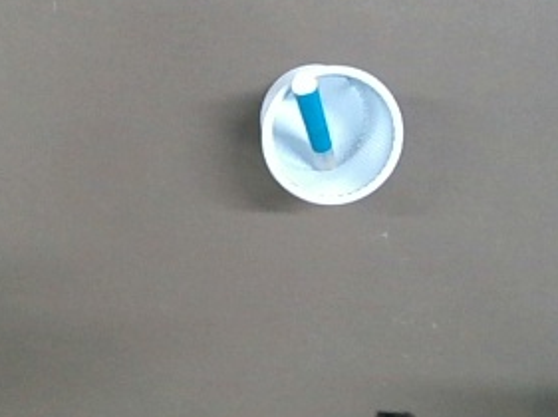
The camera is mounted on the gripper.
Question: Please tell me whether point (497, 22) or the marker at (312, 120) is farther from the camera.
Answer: Point (497, 22).

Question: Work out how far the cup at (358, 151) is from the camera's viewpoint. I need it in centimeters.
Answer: 56.4 cm.

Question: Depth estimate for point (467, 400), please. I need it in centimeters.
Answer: 65.7 cm.

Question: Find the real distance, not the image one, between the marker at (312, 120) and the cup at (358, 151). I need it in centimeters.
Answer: 6.3 cm.

